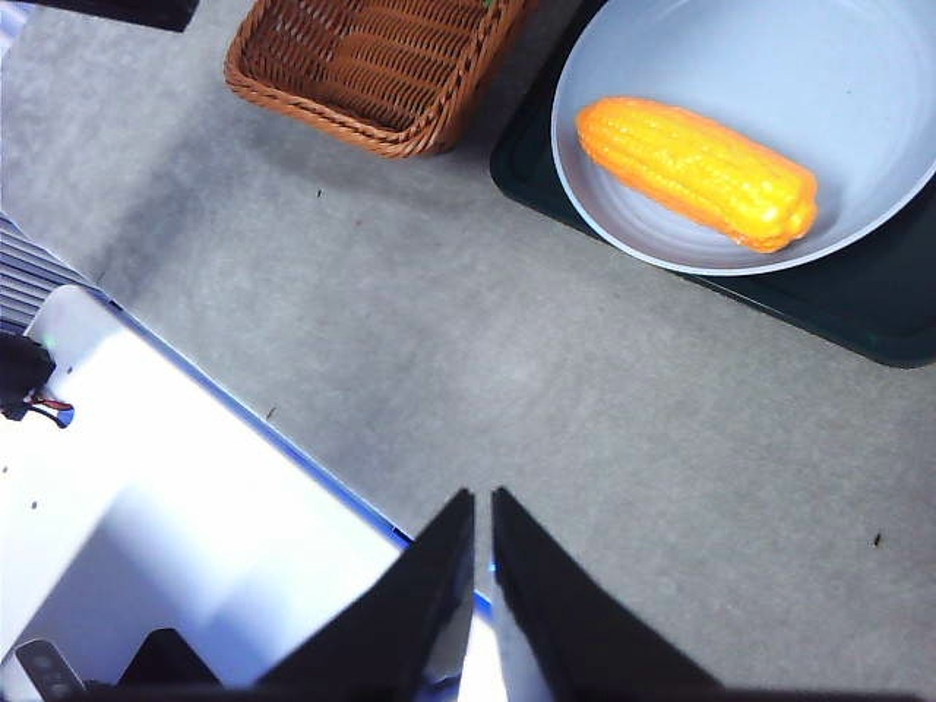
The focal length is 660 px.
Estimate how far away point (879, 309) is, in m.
0.306
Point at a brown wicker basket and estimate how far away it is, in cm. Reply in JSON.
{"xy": [373, 66], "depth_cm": 46.6}
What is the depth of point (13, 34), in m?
0.706
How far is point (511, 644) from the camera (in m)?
0.093
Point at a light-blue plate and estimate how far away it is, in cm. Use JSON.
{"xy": [819, 75], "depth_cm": 34.3}
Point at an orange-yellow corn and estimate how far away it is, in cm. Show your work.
Position in the image: (701, 171)
Edges: (580, 109), (811, 224)
Size in the image = sqrt((811 - 580)^2 + (224 - 109)^2) = 258 px
True size ≈ 13.5 cm
Distance = focal length * true size / size in the image = 660 * 13.5 / 258 = 34.5 cm
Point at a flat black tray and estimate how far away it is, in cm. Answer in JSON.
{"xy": [863, 313], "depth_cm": 30.9}
